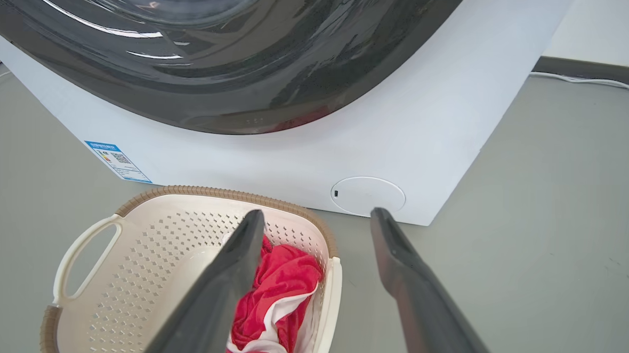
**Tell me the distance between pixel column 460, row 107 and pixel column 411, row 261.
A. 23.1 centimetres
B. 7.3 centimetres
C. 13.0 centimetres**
A.

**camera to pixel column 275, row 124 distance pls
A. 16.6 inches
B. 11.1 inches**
B.

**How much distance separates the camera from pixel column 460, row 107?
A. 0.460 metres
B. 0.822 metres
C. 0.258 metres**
C.

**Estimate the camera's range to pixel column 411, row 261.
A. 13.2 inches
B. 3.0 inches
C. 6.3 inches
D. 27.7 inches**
B.

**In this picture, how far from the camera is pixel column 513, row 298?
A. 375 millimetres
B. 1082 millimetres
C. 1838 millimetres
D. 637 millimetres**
A.

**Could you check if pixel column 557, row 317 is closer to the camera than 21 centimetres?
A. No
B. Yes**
A.

